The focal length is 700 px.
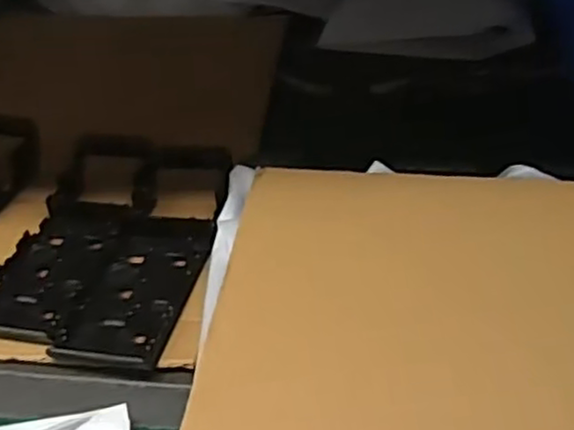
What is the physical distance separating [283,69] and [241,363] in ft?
1.47

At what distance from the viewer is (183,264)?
1.810 feet

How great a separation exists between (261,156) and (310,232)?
0.19m

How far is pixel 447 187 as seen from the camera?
0.53m

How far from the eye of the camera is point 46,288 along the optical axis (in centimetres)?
53.7

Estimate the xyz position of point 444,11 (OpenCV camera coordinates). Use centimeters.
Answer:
(19.8, -25.7, 87.6)

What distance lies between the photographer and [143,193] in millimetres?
603

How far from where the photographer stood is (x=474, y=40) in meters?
0.83

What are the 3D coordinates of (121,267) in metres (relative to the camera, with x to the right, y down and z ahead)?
(-0.129, 0.041, 0.547)

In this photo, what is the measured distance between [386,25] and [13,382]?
0.61 m

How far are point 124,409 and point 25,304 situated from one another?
0.14 m

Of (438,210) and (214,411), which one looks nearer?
(214,411)

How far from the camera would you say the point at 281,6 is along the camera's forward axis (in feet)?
3.07

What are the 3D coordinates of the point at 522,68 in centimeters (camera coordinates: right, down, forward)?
(24.9, -15.6, 73.8)

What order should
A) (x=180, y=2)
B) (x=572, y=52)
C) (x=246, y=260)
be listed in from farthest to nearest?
(x=180, y=2) → (x=572, y=52) → (x=246, y=260)

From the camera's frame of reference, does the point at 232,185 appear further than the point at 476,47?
No

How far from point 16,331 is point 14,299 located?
0.04 metres

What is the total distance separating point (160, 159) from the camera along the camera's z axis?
2.025 ft

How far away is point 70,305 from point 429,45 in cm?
53.3

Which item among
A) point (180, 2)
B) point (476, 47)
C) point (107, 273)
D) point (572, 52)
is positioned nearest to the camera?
point (107, 273)

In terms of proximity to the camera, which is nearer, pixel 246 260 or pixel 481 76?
pixel 246 260

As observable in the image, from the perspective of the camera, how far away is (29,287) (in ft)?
1.78

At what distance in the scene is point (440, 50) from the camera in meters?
0.82
